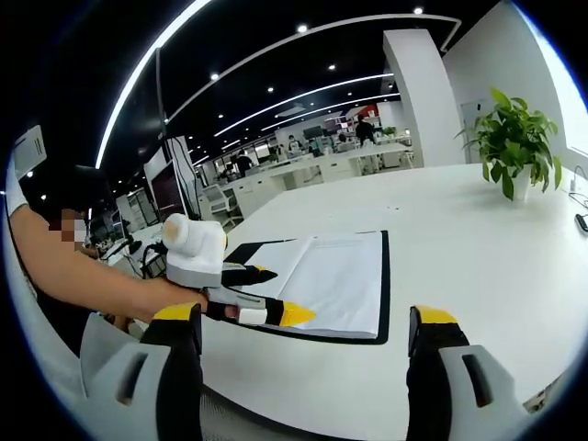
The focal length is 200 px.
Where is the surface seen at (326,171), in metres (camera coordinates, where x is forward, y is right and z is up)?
(2.494, 0.329, 0.706)

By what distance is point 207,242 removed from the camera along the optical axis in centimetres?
18.2

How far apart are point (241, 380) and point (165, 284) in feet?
0.58

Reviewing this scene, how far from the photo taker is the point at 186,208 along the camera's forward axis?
23.06 inches

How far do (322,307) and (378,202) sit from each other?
498mm

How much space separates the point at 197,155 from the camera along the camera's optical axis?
5.13m

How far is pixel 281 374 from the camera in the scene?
8.14 inches

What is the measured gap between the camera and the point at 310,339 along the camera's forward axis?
254 mm

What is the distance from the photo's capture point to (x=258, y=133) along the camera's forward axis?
549.0cm

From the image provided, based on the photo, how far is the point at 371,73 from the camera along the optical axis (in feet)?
12.38

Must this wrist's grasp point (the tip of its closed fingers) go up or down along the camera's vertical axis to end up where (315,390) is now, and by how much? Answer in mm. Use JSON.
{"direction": "down", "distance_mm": 143}

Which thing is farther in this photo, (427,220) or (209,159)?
(209,159)

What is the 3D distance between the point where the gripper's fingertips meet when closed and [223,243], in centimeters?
12.1

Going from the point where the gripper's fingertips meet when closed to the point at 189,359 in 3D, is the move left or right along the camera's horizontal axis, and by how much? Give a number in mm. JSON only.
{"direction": "left", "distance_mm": 51}

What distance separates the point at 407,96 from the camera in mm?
2015

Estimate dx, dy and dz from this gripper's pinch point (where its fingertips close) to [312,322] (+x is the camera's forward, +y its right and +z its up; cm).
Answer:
(14.2, 1.3, -8.8)

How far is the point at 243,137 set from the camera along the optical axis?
5.45m

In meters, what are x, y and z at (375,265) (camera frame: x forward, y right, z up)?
(0.349, 0.142, -0.080)

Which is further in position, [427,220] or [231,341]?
[427,220]

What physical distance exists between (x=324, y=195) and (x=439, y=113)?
2448mm

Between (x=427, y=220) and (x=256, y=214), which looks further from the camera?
(x=256, y=214)

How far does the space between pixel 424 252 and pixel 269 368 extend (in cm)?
35.9

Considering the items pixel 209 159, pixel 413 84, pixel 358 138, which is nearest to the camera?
pixel 413 84

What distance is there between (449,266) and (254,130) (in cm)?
628.7

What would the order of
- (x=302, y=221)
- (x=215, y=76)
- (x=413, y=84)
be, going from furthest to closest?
1. (x=215, y=76)
2. (x=413, y=84)
3. (x=302, y=221)

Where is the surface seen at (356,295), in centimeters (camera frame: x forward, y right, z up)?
(29.5, 8.9, -11.6)

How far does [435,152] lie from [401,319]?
9.252ft
